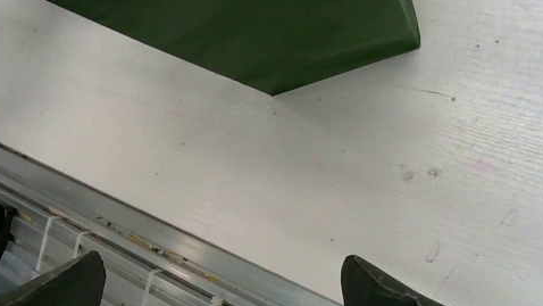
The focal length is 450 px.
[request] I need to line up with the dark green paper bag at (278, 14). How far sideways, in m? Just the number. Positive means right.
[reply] 0.025
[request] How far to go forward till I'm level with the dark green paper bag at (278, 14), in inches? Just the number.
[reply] 5.3
